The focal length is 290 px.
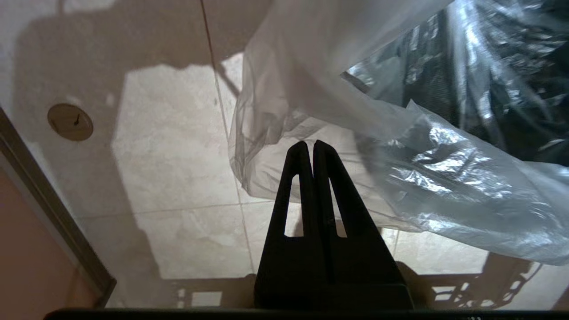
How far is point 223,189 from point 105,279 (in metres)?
0.333

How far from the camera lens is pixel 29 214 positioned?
1.498ft

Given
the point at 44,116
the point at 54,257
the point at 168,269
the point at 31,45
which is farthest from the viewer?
the point at 168,269

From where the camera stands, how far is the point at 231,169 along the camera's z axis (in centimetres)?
49.7

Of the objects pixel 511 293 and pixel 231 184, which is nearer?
pixel 231 184

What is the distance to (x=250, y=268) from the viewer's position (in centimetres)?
63.5

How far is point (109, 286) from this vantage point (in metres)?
0.605

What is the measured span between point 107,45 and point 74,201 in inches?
11.41

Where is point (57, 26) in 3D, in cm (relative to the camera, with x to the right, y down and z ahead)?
(-28.5, -17.5, 36.6)

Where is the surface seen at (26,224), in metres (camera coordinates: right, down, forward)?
(-0.398, 0.095, 0.451)

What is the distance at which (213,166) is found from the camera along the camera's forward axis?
0.490 meters

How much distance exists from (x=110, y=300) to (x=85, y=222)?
0.772 feet

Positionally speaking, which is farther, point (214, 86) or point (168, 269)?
point (168, 269)

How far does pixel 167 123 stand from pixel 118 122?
0.072m

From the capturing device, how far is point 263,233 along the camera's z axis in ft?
1.918

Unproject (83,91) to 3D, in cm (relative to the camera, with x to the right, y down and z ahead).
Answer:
(-28.1, -10.3, 41.0)

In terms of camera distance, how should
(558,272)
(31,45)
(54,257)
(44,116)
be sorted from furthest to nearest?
(558,272), (54,257), (44,116), (31,45)

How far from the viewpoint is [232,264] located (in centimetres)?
62.1

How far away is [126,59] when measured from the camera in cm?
39.2

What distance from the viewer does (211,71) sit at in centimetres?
40.8

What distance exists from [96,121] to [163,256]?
301 mm

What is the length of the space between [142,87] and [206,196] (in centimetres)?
20.9

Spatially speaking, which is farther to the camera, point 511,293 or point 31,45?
point 511,293
